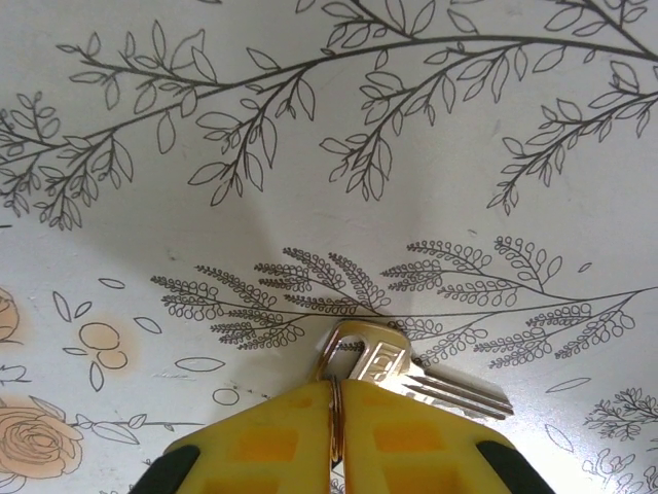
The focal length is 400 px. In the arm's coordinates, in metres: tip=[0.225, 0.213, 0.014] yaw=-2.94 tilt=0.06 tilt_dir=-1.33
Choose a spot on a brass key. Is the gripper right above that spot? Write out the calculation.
Brass key: pixel (411, 371)
Going straight down, the gripper lands at: (336, 386)
Error right in the image ≈ 0.017 m
Error up in the image ≈ 0.005 m
Image right, in the arm's axes = (cos(yaw), sin(yaw)) = (cos(-2.94), sin(-2.94)) = (-0.980, -0.200)
Image up, in the arm's axes = (-sin(yaw), cos(yaw)) = (0.200, -0.980)
Move = error right × image right + error up × image up = 0.017 × (-0.980, -0.200) + 0.005 × (0.200, -0.980) = (-0.016, -0.008) m
Goal = tip + move = (0.225, 0.213) + (-0.016, -0.008) = (0.209, 0.205) m
Length of the move = √((-0.016)² + (-0.008)²) = 0.018 m
Lined up (within 0.02 m)? 0.018 < 0.02, so yes
